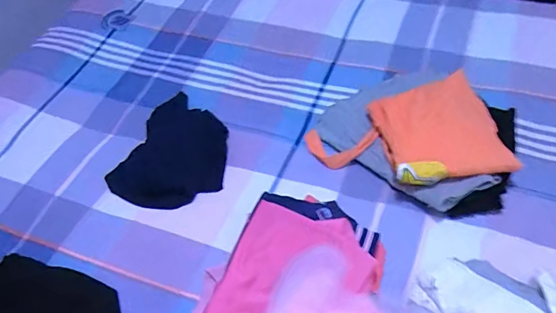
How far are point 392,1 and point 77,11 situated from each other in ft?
2.937

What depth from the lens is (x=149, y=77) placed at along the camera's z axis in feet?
3.389

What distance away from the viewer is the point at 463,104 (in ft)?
2.609

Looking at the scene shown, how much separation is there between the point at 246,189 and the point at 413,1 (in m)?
0.731

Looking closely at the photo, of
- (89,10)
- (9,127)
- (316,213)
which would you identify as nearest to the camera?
(316,213)

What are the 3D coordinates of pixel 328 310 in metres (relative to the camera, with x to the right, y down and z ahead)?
(0.041, 0.124, 0.325)

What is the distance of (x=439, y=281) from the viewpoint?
644mm

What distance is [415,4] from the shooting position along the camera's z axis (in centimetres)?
111.0

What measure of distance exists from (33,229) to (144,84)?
43.2 cm

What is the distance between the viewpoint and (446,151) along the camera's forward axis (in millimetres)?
763

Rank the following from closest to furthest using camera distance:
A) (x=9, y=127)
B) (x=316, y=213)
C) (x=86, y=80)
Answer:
(x=316, y=213) < (x=9, y=127) < (x=86, y=80)

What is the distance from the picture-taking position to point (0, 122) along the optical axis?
94.4 cm

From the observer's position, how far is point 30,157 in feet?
2.905

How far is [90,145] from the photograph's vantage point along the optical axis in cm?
88.9

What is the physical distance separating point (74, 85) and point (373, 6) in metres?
0.831

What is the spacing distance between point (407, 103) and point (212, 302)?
53.7cm

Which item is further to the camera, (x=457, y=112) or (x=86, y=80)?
(x=86, y=80)

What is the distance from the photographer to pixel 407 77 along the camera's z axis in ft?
3.164

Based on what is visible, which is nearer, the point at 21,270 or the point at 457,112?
the point at 21,270

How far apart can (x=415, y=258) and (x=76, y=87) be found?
34.74 inches

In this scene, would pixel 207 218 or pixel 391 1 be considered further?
pixel 391 1

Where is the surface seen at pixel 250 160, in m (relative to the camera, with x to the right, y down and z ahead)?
(-0.058, 0.007, 0.843)

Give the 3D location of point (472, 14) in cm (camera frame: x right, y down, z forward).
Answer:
(51.0, -37.3, 105.7)
